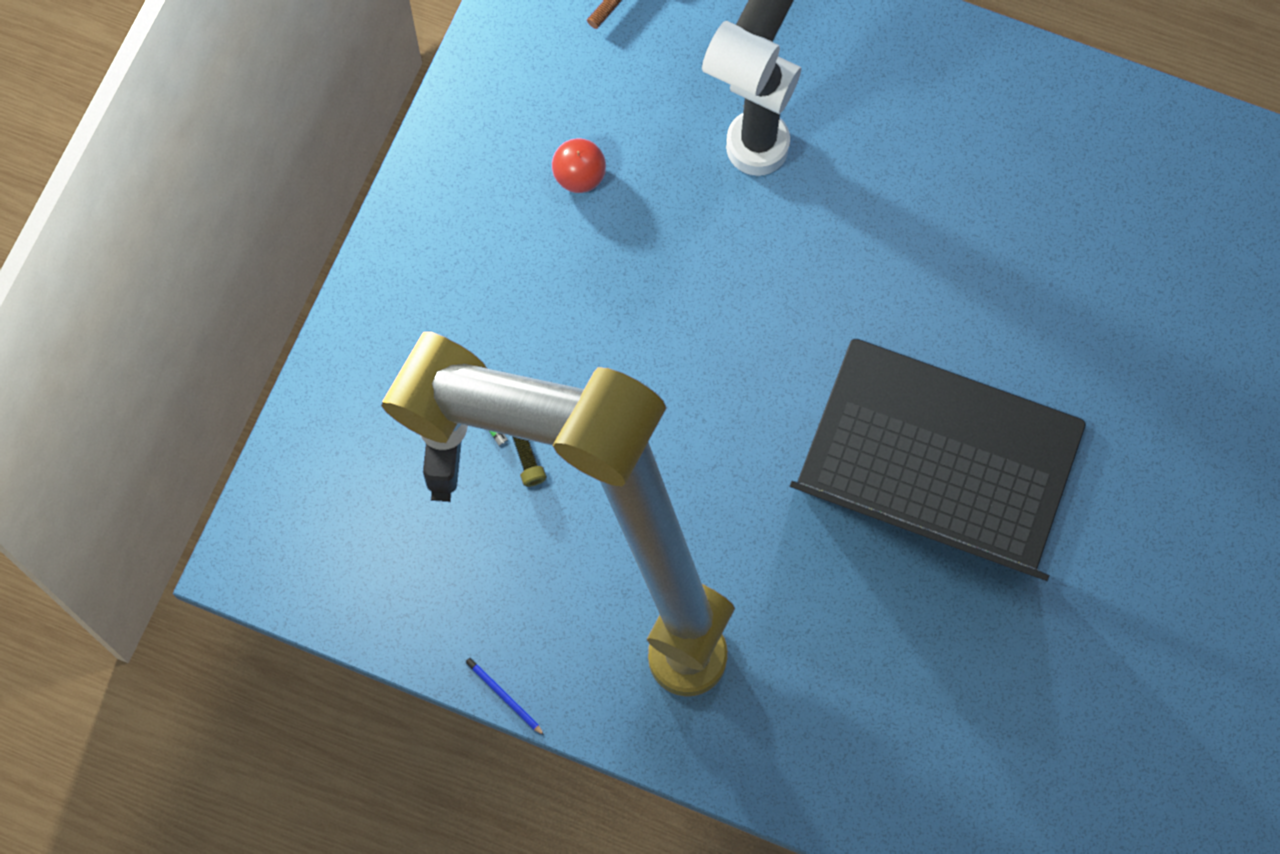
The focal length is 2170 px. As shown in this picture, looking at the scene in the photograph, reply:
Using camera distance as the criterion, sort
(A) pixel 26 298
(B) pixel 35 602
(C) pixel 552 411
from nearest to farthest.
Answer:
1. (C) pixel 552 411
2. (A) pixel 26 298
3. (B) pixel 35 602

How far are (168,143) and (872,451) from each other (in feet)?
3.238

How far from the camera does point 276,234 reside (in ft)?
11.061

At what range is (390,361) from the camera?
2.735 metres

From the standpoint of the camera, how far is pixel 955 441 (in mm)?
2690

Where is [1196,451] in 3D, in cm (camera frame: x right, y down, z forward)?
(69.1, 3.0, 270.0)

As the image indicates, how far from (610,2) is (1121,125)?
0.687m

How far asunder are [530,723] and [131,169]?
2.803 feet

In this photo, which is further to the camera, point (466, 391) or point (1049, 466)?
point (1049, 466)

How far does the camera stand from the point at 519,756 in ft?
11.210

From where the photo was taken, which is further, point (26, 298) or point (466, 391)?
point (26, 298)

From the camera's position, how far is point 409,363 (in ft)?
6.662

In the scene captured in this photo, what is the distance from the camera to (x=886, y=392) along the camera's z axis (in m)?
2.711

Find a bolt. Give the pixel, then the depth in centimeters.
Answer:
(529, 464), 266.8 centimeters

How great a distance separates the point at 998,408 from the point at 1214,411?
272mm

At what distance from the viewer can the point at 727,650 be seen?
8.494 ft

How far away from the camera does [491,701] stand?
102.41 inches

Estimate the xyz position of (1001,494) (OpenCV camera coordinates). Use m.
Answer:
(0.444, 0.083, 2.669)
